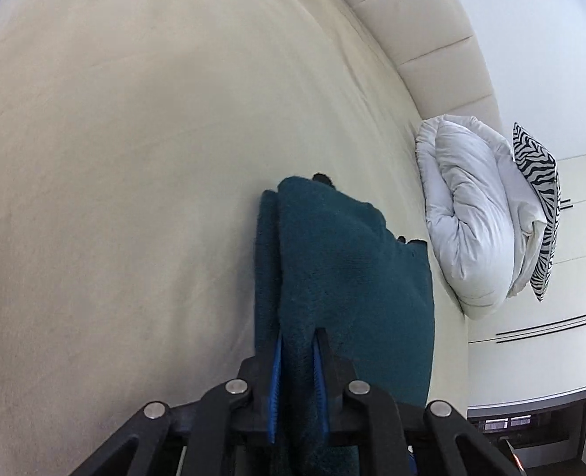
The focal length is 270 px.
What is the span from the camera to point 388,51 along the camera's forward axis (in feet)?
3.780

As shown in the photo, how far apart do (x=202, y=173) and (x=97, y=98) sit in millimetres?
67

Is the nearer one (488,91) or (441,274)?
(441,274)

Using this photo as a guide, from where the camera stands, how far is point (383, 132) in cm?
48.0

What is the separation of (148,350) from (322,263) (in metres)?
0.098

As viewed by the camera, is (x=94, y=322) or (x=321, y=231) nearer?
(x=94, y=322)

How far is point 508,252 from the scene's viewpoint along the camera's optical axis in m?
0.554

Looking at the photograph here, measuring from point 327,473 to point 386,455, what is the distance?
65mm

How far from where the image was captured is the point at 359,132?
0.346 metres

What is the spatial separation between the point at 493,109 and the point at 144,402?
6.655 feet

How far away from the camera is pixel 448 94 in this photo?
1.272 m

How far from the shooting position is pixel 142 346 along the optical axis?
8.4cm

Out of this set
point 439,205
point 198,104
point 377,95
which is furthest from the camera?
point 439,205

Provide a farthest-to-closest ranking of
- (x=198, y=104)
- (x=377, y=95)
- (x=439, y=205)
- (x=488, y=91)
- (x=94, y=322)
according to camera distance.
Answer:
(x=488, y=91), (x=439, y=205), (x=377, y=95), (x=198, y=104), (x=94, y=322)

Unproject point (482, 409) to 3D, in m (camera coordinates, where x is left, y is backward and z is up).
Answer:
(-1.404, -1.317, -1.203)

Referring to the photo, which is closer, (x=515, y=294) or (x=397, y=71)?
(x=515, y=294)

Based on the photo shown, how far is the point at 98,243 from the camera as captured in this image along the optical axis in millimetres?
81

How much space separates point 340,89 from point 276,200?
0.902 feet

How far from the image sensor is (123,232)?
0.090 metres

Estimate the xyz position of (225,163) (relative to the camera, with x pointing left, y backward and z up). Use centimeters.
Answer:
(3.6, -14.0, 4.1)

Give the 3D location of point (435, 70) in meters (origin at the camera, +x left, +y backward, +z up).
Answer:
(-0.795, -1.170, 0.974)

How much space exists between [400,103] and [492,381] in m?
1.887

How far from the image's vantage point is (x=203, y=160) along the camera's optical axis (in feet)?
0.423
